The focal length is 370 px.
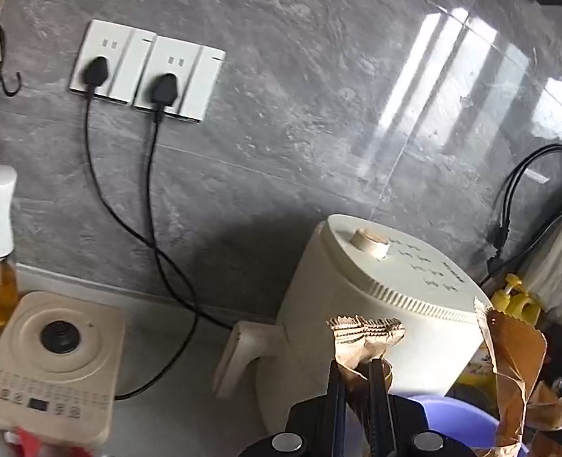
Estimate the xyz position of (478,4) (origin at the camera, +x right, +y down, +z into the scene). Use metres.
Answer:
(0.250, -0.326, 0.396)

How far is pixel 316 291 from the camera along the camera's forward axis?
0.356m

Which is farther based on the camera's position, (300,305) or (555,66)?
(555,66)

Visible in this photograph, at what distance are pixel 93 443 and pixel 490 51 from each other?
0.688 meters

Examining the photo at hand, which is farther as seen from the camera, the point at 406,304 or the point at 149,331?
the point at 149,331

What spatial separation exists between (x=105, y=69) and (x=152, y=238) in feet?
0.736

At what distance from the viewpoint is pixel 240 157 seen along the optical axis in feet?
1.490

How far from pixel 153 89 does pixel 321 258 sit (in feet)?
0.883

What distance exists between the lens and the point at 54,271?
46.7 cm

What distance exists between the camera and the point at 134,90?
38.9 centimetres

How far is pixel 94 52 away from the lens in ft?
1.179

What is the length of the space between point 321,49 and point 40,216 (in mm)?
417

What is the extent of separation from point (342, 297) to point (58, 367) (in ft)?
1.108

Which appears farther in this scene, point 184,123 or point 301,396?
point 184,123

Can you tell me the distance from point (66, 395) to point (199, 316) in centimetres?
23.3

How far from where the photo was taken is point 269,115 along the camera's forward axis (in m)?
0.437

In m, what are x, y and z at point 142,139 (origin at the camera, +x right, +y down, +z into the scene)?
(-0.170, -0.110, 0.422)

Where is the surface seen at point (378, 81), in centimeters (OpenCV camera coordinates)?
(11.5, -19.0, 43.5)

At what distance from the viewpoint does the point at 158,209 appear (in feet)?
1.519

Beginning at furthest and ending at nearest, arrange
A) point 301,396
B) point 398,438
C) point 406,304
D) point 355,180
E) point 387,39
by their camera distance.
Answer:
point 355,180 > point 387,39 > point 301,396 > point 406,304 > point 398,438

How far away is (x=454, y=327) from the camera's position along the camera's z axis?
0.309m

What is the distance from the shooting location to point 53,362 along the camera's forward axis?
36.3 cm

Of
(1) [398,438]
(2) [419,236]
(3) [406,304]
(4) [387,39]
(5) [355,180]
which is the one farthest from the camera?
(2) [419,236]
